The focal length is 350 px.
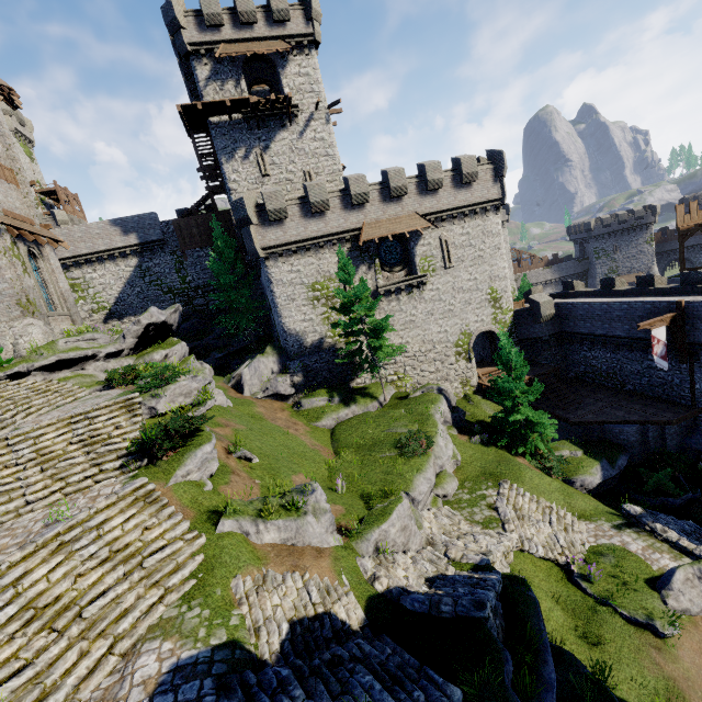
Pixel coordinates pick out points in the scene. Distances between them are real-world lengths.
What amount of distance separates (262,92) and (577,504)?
43.1 m

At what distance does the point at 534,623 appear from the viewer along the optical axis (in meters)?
9.81

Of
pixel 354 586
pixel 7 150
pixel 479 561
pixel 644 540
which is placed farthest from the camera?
pixel 7 150

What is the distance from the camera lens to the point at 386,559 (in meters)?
11.4

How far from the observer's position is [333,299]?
26.2 meters

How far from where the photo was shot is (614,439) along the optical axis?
75.6ft

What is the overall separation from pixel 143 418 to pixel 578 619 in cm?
1764

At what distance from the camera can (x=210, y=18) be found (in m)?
25.8

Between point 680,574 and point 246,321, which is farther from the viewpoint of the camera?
point 246,321

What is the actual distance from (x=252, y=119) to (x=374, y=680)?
33.9 m

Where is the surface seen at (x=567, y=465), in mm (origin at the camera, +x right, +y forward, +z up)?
(12778, 20703, -6761)

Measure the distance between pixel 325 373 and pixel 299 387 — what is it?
2.16 m

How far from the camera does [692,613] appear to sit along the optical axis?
41.1 feet

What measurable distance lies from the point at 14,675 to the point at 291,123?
1309 inches

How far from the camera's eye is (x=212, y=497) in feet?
35.6

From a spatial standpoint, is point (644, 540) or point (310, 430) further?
point (310, 430)

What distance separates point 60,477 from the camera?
1088 cm

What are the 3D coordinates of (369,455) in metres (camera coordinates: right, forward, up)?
(0.96, 18.61, -5.55)

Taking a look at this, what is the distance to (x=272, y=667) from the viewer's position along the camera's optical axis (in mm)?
6840

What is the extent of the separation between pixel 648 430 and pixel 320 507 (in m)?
22.6

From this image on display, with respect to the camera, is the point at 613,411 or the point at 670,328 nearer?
the point at 670,328

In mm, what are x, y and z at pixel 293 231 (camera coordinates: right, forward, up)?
(-4017, 24484, 8302)

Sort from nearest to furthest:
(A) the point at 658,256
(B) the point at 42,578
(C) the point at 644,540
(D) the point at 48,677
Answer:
(D) the point at 48,677 < (B) the point at 42,578 < (C) the point at 644,540 < (A) the point at 658,256
